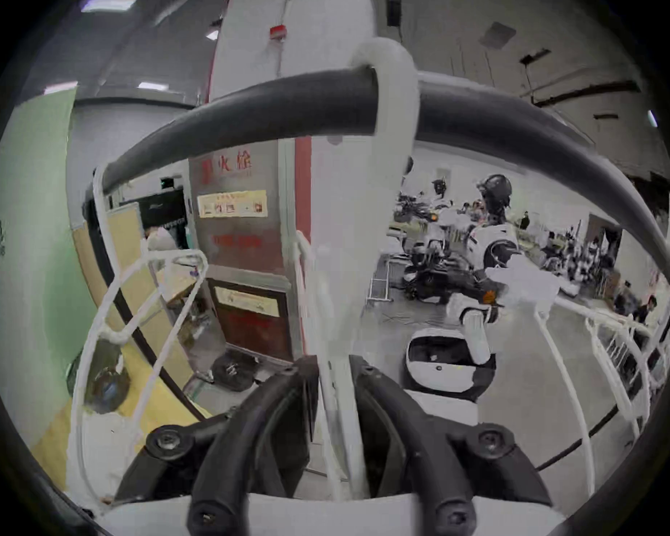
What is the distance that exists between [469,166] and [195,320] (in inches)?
232.67

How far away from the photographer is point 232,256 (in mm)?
979

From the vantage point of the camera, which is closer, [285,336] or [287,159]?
[287,159]

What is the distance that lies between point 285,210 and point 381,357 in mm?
1440

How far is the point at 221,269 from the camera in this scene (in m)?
1.04

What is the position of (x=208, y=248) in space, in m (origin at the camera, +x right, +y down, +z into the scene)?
(-0.704, -0.109, 0.997)

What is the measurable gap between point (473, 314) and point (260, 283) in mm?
1205

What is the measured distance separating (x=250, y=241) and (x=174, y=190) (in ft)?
7.86

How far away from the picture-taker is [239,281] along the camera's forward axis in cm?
104.3

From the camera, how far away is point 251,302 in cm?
108.8

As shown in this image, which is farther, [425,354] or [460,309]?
[425,354]

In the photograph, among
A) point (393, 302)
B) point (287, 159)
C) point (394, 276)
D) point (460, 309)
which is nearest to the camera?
point (287, 159)

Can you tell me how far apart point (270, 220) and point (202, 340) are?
1.53 meters

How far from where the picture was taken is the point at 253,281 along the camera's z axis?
101.8cm

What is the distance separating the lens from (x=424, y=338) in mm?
1443

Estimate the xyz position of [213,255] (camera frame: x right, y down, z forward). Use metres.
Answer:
(-0.675, -0.071, 1.009)

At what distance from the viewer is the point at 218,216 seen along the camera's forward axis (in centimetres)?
89.9

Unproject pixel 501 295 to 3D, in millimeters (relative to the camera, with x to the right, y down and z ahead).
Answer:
(470, 76, 451)

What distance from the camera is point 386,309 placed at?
225.6cm

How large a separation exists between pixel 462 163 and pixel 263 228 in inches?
198.47

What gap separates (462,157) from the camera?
150.90 inches

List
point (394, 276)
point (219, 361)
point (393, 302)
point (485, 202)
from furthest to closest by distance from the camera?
1. point (394, 276)
2. point (393, 302)
3. point (219, 361)
4. point (485, 202)

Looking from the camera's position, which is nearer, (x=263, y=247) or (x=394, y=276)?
(x=263, y=247)
